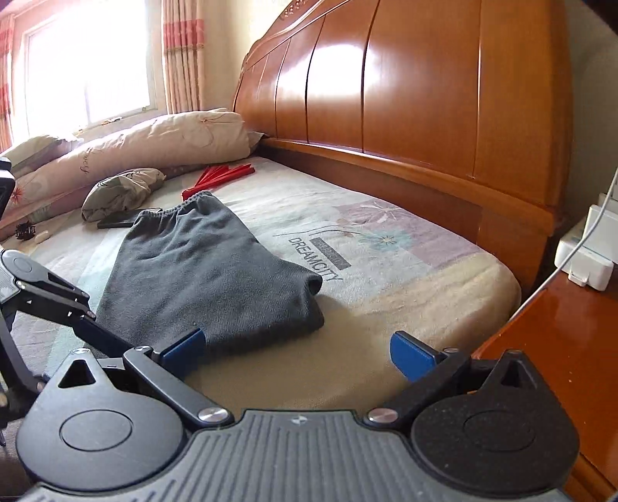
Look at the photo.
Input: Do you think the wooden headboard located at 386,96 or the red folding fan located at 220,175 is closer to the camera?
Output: wooden headboard
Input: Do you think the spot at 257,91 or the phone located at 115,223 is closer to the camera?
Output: phone located at 115,223
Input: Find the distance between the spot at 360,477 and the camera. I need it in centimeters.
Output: 3.7
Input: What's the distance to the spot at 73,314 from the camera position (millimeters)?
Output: 156
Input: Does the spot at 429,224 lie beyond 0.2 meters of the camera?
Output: Yes
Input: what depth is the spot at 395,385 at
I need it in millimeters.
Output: 173
